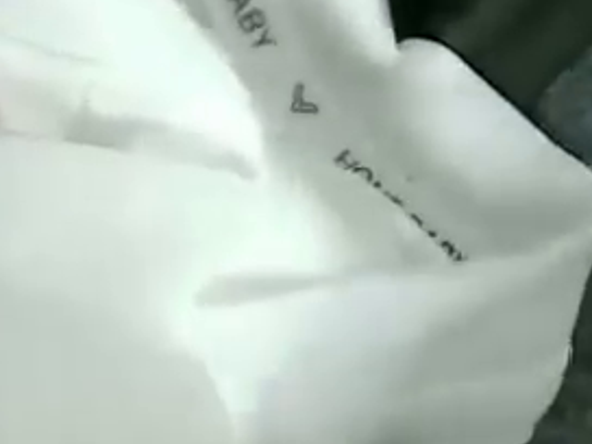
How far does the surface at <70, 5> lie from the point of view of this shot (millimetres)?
The surface at <70, 5> sits about 128 millimetres away.
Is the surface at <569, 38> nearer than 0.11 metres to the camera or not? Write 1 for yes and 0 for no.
0
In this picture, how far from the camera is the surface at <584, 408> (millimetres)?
Around 153 millimetres.
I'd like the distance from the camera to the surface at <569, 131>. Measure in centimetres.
Estimated at 15.3 centimetres.
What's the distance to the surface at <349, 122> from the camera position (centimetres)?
Approximately 13.4 centimetres.
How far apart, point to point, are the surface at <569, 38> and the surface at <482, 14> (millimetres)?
Around 15 millimetres, point to point.
